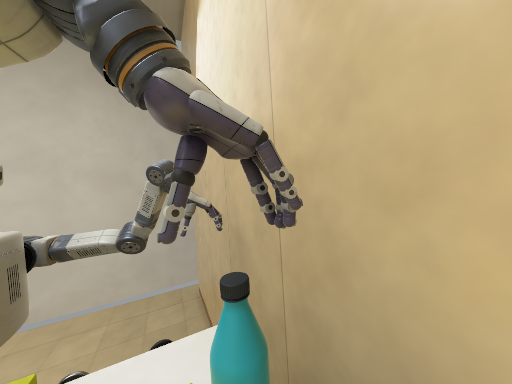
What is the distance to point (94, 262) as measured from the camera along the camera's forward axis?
6.177ft

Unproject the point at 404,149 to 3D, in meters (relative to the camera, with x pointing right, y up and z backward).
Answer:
(0.173, 0.050, -0.218)

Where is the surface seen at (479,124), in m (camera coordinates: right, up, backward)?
(0.198, 0.060, -0.166)

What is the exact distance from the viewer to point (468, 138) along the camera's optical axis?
0.172 m

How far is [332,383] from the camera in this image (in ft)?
1.140

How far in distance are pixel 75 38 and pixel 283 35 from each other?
0.394m

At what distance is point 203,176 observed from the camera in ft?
4.444

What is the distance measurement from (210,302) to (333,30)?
1.682 m

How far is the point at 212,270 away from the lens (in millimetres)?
1298

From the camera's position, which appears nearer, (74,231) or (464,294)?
(464,294)

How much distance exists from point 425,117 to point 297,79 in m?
0.250

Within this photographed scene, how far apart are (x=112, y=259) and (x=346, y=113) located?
2471 mm

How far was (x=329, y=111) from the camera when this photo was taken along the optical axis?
1.019 feet

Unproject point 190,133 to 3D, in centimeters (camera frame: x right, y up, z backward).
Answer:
(-6.2, 5.5, -17.5)

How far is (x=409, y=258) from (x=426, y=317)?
6.4 cm

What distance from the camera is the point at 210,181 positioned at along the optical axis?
1.158 metres

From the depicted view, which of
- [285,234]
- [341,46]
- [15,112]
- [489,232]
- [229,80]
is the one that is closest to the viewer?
[489,232]

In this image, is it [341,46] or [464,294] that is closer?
[464,294]

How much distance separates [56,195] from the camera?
1762 mm

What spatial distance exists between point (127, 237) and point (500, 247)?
835 mm

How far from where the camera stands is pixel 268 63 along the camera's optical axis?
0.468m

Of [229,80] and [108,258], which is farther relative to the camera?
[108,258]

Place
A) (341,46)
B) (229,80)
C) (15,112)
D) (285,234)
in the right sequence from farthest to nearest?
1. (15,112)
2. (229,80)
3. (285,234)
4. (341,46)
